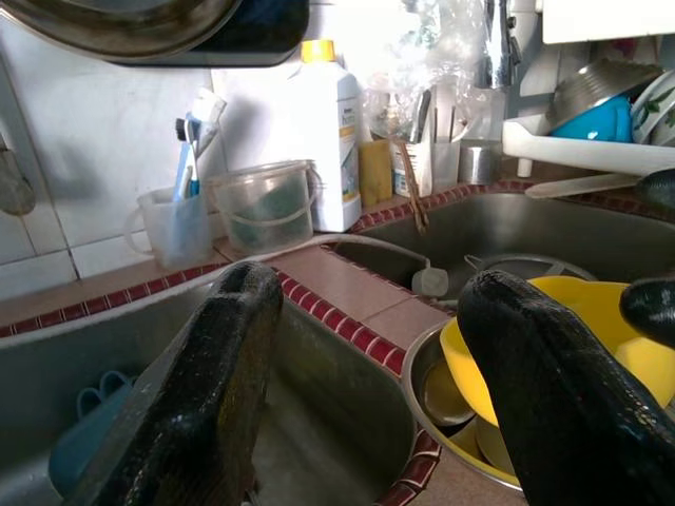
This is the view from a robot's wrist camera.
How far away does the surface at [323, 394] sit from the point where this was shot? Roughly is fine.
41 cm
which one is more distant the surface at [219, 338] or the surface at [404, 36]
the surface at [404, 36]
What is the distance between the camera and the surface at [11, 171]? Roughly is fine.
36 cm
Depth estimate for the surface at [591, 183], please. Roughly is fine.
65 cm
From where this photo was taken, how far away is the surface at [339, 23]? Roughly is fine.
58 cm
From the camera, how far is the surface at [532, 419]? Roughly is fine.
7 cm
